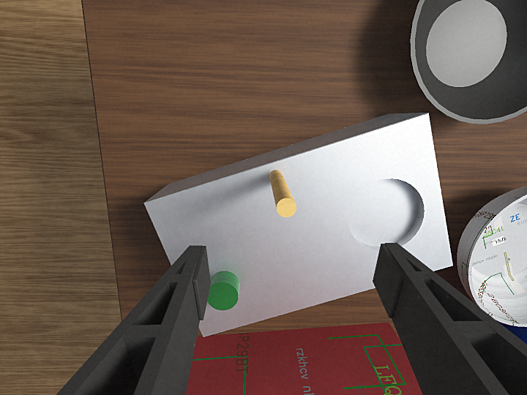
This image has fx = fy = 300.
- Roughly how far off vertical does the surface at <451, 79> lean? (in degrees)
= 90
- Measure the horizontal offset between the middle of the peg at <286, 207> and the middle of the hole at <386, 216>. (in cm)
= 8
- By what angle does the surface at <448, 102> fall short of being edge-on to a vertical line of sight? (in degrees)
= 37
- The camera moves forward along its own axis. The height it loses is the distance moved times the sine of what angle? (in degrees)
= 75
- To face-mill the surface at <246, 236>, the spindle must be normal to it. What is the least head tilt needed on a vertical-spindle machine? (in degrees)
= 0
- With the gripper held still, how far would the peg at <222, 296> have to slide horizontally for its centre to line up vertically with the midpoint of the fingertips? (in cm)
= 7
